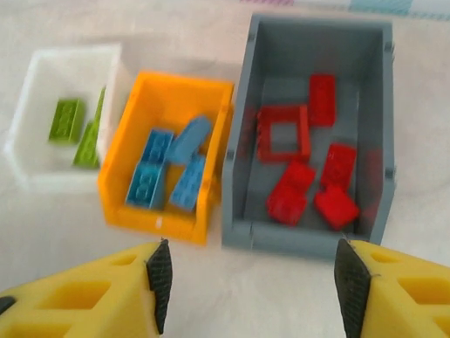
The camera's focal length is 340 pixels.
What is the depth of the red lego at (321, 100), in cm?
43.2
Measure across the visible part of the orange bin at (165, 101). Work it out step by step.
Actual size ≈ 18.1 cm
Edge pixels: (149, 232), (183, 76)
Size in the image = √((183 − 149)² + (232 − 76)²) = 160 px
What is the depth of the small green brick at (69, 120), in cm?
45.3
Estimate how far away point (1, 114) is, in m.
0.500
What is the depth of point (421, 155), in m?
0.420
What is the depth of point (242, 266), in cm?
38.6
